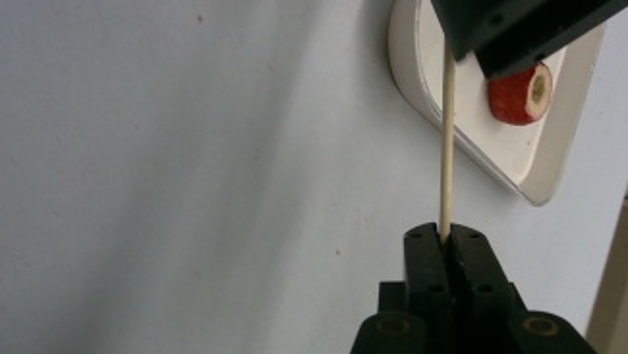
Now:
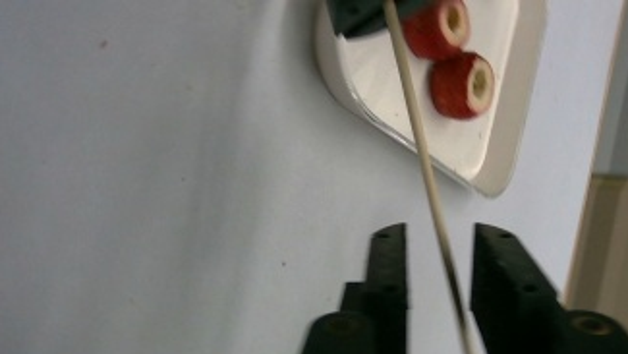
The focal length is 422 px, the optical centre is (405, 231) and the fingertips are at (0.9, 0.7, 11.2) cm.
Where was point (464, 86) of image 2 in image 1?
[525, 89]
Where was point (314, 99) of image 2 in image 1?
[382, 92]
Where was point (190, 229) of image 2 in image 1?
[257, 210]
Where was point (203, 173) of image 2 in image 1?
[275, 155]
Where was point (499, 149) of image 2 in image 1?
[547, 158]
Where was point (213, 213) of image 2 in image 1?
[279, 196]
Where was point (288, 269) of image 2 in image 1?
[342, 258]
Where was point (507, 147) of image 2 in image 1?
[555, 157]
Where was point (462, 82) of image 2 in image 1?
[523, 86]
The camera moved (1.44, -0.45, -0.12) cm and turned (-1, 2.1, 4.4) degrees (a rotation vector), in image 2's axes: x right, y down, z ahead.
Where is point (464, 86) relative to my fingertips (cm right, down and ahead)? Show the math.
Same point in image 1: (525, 89)
Lens distortion: small
Without the rotation = (525, 89) rotated by (1, -2.1, -4.4) degrees = (498, 74)
Parallax in x = 498 − 464 = 34 px
Pixels from centre = 498 − 405 = 93 px
Depth = (focal length × move right − pixels from centre × move ahead) ÷ parallax = (422 × 1.44 − 93 × (-0.12)) ÷ 34 = (607.68 − (-11.16)) ÷ 34 = 618.84 ÷ 34 = 18.2 cm
Right of the camera = (x − centre x) × depth ÷ focal length = (464 − 405) × 18.2 ÷ 422 = 2.5 cm
Down from the camera = (y − centre y) × depth ÷ focal length = (86 − 231) × 18.2 ÷ 422 = -6.3 cm
Offset = (right, down, depth) − fingertips = (2.5, -6.3, 18.2) − (0.9, 0.7, 11.2) = (1.6, -7.0, 7.0) cm
If I closed now, would that point be between the fingertips? no
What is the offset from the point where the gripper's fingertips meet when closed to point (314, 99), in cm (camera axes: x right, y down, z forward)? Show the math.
Same point in image 1: (382, 92)
Lens distortion: small
Without the rotation = (382, 92) rotated by (1, -2.1, -4.4) degrees = (355, 86)
Parallax in x = 355 − 314 = 41 px
Pixels from centre = 355 − 405 = -50 px
Depth = (focal length × move right − pixels from centre × move ahead) ÷ parallax = (422 × 1.44 − (-50) × (-0.12)) ÷ 41 = (607.68 − 6) ÷ 41 = 601.68 ÷ 41 = 14.7 cm
Right of the camera = (x − centre x) × depth ÷ focal length = (314 − 405) × 14.7 ÷ 422 = -3.2 cm
Down from the camera = (y − centre y) × depth ÷ focal length = (99 − 231) × 14.7 ÷ 422 = -4.6 cm
Offset = (right, down, depth) − fingertips = (-3.2, -4.6, 14.7) − (0.9, 0.7, 11.2) = (-4.1, -5.3, 3.5) cm
If I closed now, would that point be between the fingertips? no
